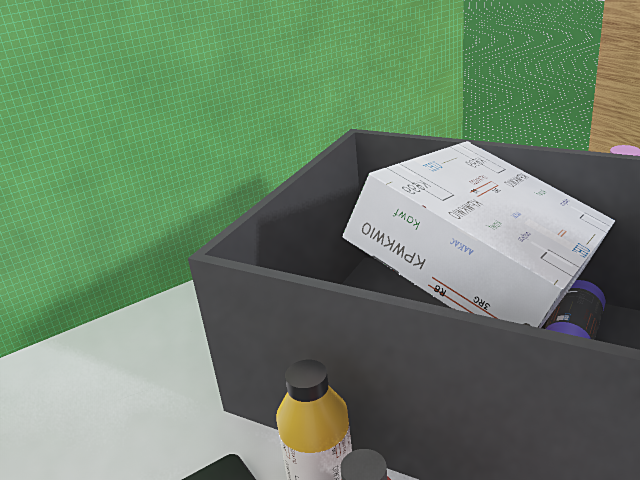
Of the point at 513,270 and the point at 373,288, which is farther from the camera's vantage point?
the point at 373,288

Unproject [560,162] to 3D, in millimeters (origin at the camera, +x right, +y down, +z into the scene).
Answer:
(237, -76, 648)

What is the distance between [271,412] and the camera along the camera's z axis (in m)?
0.585

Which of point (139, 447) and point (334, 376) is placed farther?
point (139, 447)

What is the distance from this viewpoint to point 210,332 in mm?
572

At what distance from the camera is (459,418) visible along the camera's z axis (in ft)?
1.560

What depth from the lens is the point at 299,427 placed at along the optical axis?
0.464 meters

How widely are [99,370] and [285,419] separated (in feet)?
0.996

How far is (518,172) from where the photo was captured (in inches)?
25.77

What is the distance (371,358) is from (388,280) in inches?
11.62

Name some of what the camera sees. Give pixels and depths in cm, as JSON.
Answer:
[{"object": "bottle", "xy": [312, 424], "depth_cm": 46.3}]

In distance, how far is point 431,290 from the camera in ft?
1.647

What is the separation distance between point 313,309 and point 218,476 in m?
0.168

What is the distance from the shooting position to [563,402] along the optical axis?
423 millimetres

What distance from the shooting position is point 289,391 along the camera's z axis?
1.523ft

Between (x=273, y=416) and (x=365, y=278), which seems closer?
(x=273, y=416)

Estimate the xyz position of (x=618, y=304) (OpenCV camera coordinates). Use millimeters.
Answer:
(314, 68, 692)

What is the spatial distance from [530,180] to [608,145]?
24.64 inches
